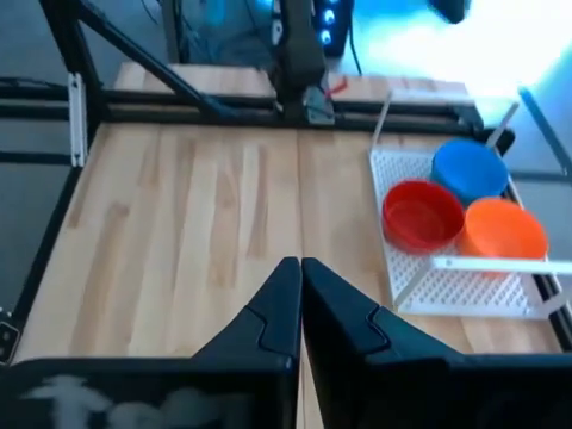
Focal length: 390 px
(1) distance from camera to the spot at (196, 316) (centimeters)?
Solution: 52.1 cm
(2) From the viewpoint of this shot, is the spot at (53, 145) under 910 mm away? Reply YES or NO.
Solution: NO
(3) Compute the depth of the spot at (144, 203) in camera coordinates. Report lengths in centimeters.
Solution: 62.0 cm
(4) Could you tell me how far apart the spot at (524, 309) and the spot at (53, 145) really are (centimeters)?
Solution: 189.8 cm
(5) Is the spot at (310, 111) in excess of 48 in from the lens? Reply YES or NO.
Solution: NO
